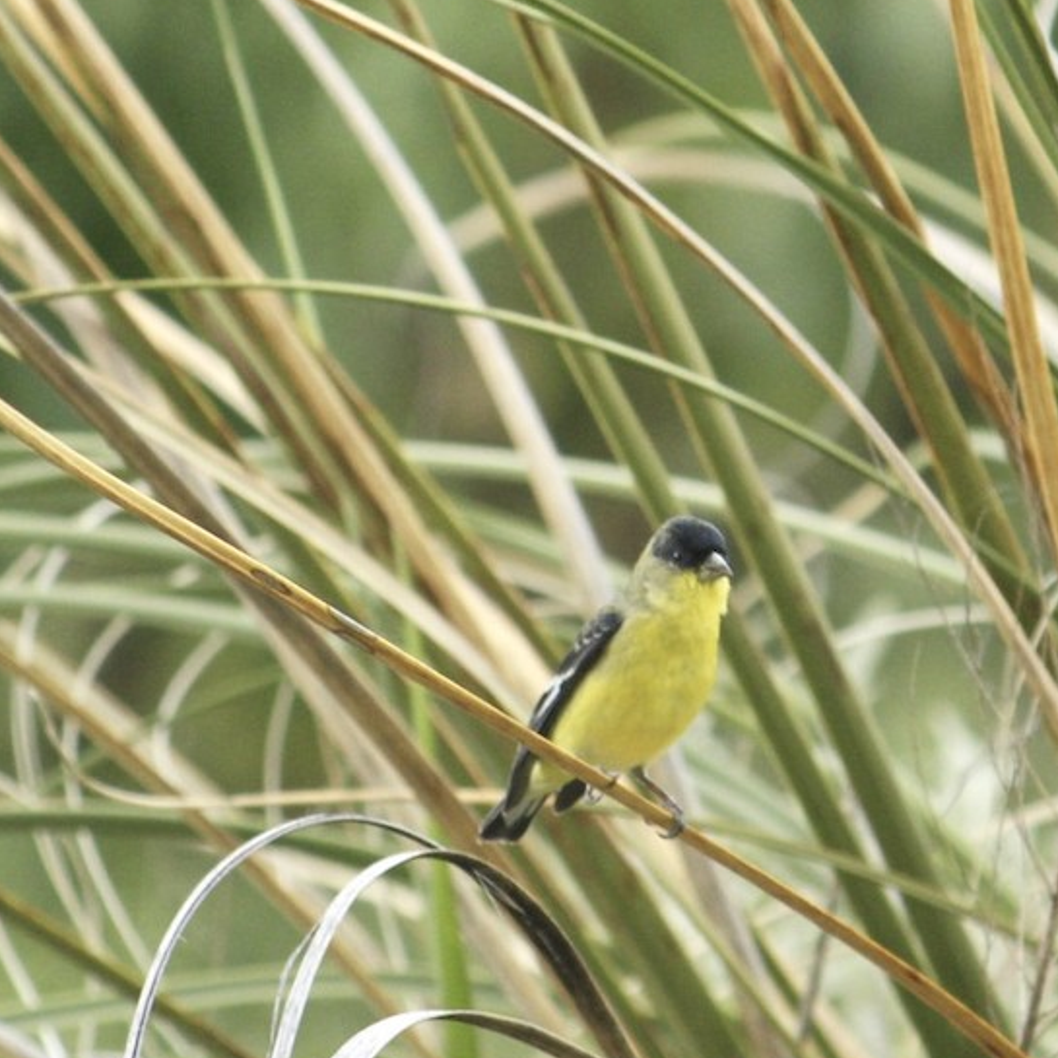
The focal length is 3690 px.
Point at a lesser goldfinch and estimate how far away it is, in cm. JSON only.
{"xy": [629, 678], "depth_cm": 96.8}
